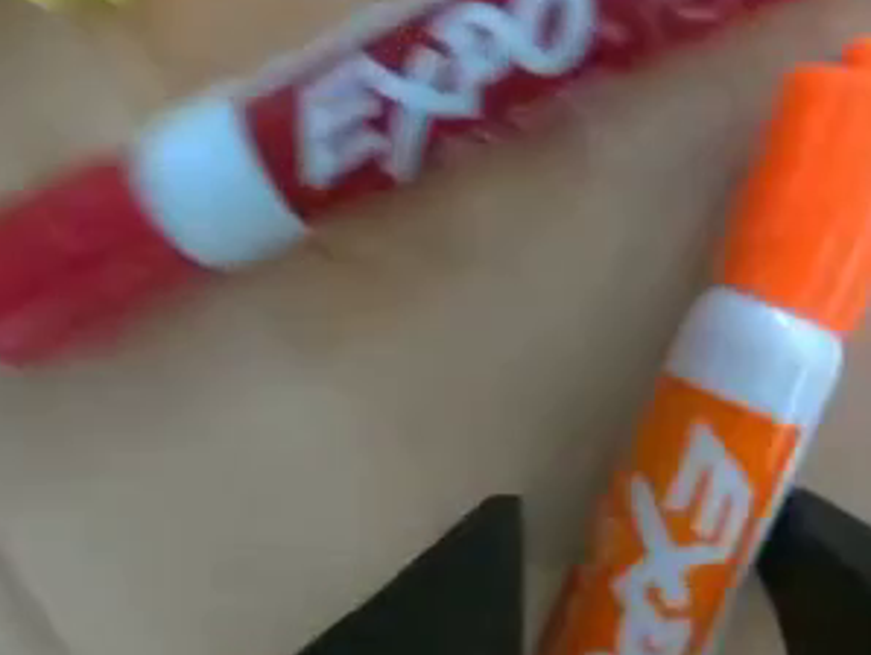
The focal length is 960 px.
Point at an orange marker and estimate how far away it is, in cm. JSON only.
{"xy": [860, 138], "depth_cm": 8.4}
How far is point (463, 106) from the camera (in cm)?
8.9
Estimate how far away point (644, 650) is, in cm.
8.6
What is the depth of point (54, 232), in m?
0.090
